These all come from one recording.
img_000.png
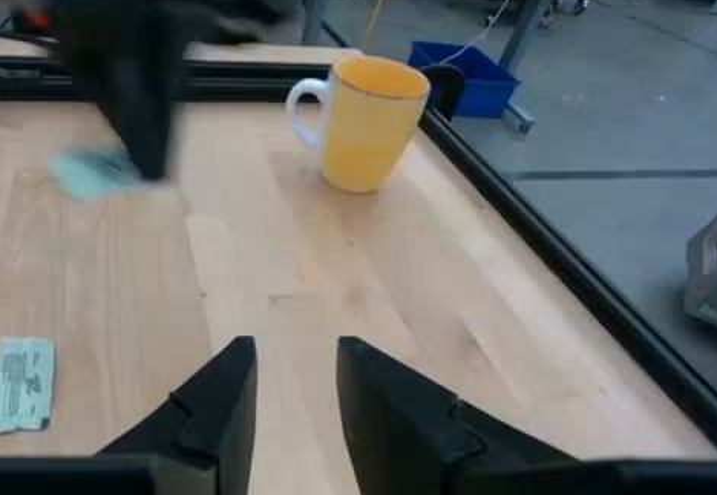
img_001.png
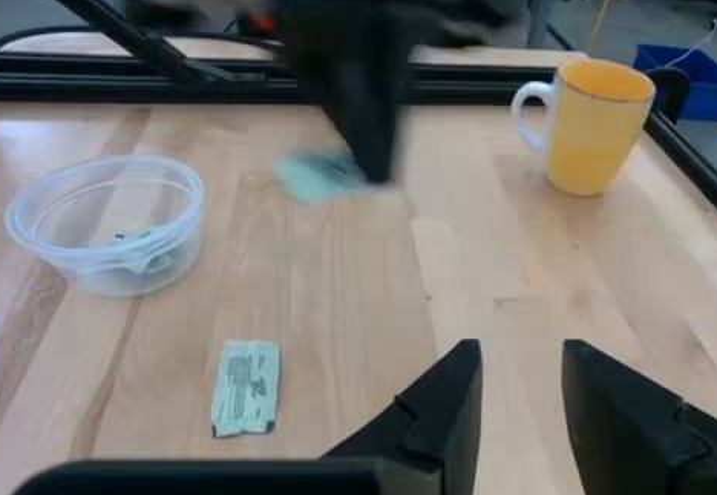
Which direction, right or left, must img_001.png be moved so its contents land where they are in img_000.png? Left.
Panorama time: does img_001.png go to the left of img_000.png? Yes.
